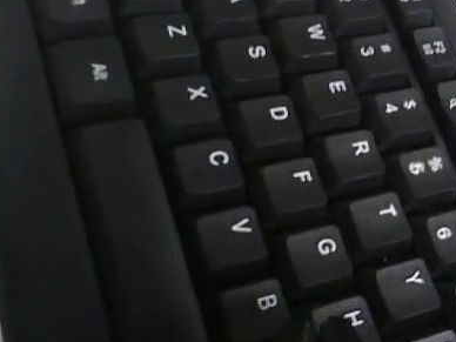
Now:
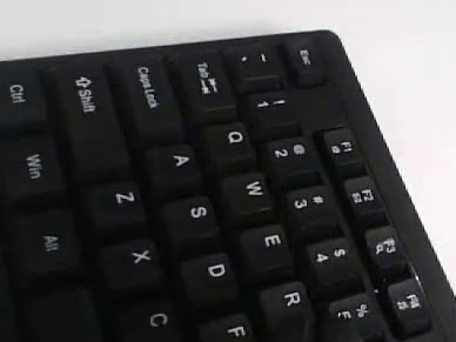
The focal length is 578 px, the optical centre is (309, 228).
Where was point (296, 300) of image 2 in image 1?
[365, 149]
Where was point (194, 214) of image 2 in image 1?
[252, 53]
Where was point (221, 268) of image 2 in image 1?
[284, 111]
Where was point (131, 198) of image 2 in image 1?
[183, 31]
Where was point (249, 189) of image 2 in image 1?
[311, 32]
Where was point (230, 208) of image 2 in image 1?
[290, 52]
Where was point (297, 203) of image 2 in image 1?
[363, 50]
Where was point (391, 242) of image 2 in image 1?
out of view
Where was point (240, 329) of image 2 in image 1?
[306, 174]
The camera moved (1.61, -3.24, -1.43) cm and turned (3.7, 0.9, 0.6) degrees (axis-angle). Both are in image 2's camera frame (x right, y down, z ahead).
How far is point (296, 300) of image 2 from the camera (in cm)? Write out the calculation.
In image 1: (365, 149)
Lens distortion: small
Corrected for the turn = (365, 149) rotated by (-3.7, -0.9, -0.6) degrees = (355, 186)
Disparity in y = 186 - 300 = -114 px
Pixels from centre = 186 - 228 = -42 px
Depth = (focal length × move down - pixels from centre × move ahead) / disparity = (578 × (-3.24) - (-42) × (-1.43)) / (-114) = (-1872.72 - 60.06) / (-114) = -1932.78 / (-114) = 17.0 cm
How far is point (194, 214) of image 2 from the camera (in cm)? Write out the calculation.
In image 1: (252, 53)
Lens distortion: small
Corrected for the turn = (252, 53) rotated by (-3.7, -0.9, -0.6) degrees = (242, 93)
Disparity in y = 93 - 214 = -121 px
Pixels from centre = 93 - 228 = -135 px
Depth = (focal length × move down - pixels from centre × move ahead) / disparity = (578 × (-3.24) - (-135) × (-1.43)) / (-121) = (-1872.72 - 193.05) / (-121) = -2065.77 / (-121) = 17.1 cm
